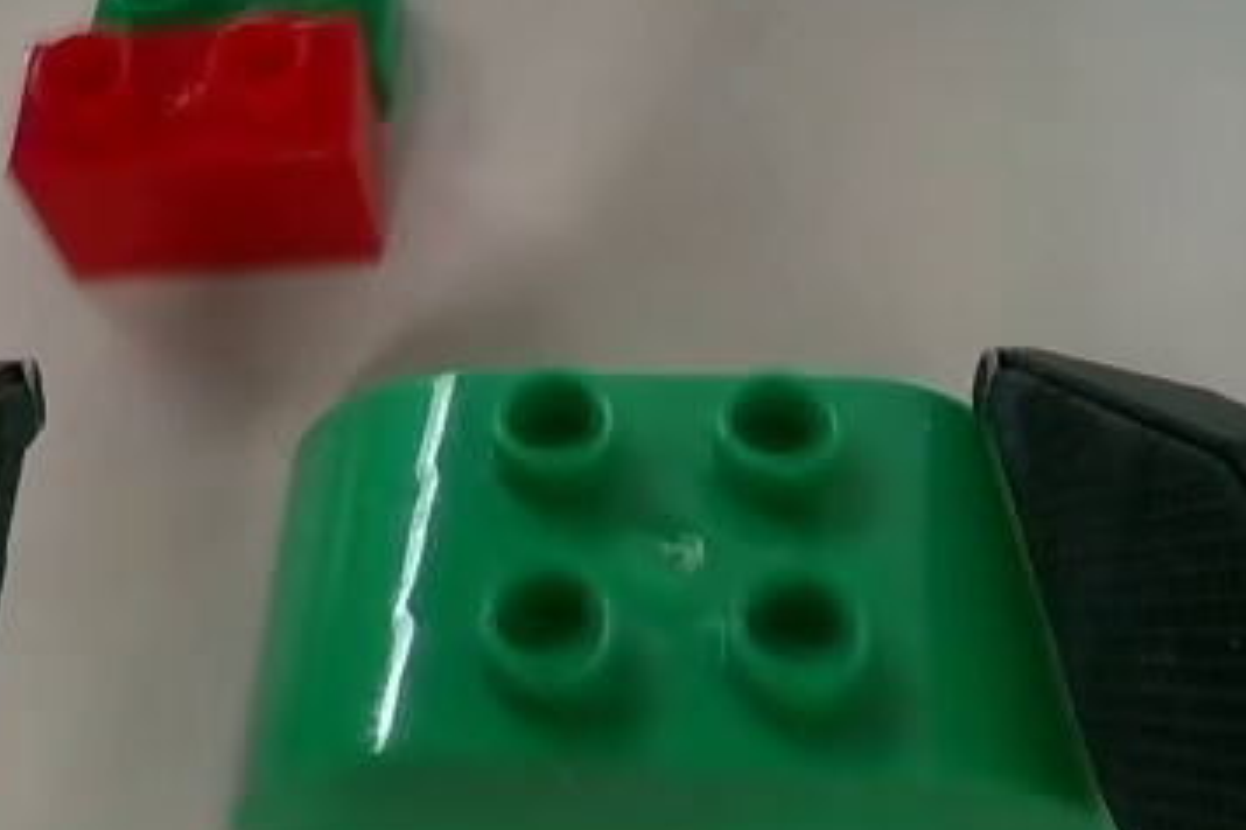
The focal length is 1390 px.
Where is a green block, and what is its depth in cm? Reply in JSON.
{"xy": [596, 621], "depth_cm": 8.7}
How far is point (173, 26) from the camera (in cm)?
13.5
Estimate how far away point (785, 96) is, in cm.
14.3
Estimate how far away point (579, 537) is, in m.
0.09
